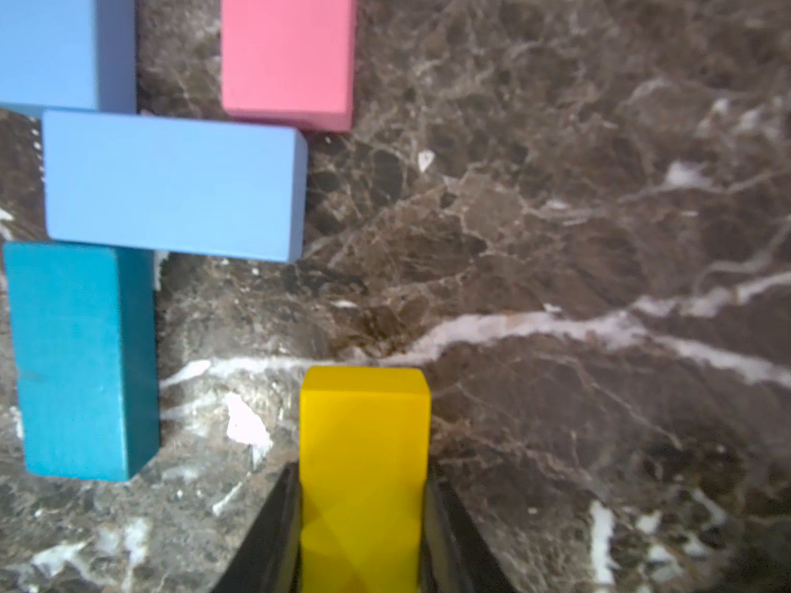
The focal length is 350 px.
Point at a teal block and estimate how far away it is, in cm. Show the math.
Pixel: (81, 297)
Endpoints: (77, 244), (86, 479)
Span in pixels = √((86 − 77)² + (479 − 244)²) = 235 px
Actual span ≈ 6.0 cm
Depth = focal length × actual span ÷ span in pixels = 350 × 6.0 ÷ 235 = 8.9 cm
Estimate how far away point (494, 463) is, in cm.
10.4
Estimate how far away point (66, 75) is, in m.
0.08
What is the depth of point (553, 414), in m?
0.10
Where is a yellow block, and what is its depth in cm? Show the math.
Pixel: (364, 408)
Endpoints: (300, 479), (424, 481)
Span in pixels = √((424 − 300)² + (481 − 479)²) = 124 px
Actual span ≈ 3.0 cm
Depth = focal length × actual span ÷ span in pixels = 350 × 3.0 ÷ 124 = 8.5 cm
